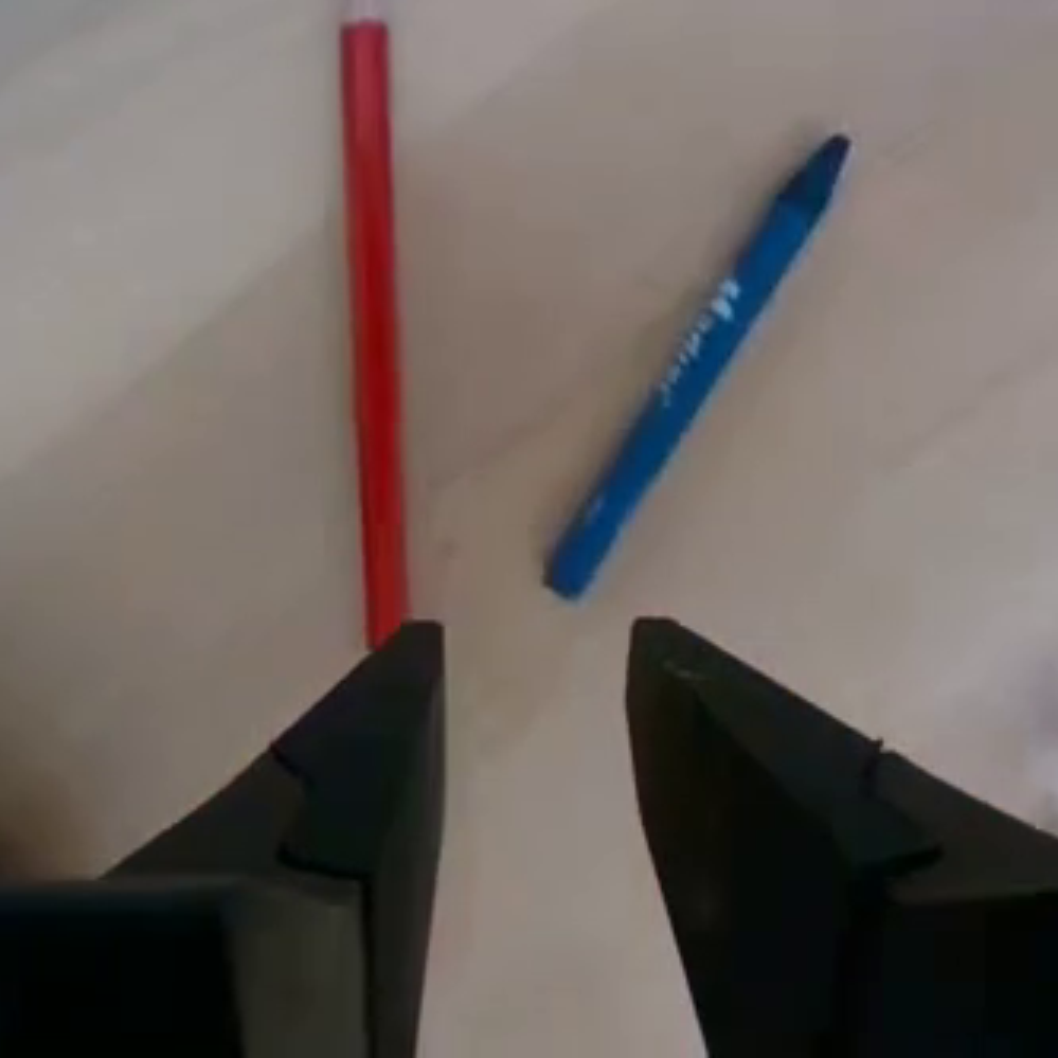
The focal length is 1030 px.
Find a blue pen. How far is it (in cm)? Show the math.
Pixel: (795, 211)
Opposite edges: (554, 590), (843, 137)
Size in pixels = sqrt((843 - 554)^2 + (590 - 137)^2) = 537 px
Actual size: about 8.7 cm
Depth = focal length * actual size / size in pixels = 1030 * 8.7 / 537 = 16.7 cm
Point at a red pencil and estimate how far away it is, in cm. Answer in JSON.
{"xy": [366, 30], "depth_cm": 15.5}
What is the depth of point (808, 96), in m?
0.163
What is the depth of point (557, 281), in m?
0.170
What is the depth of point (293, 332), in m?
0.170
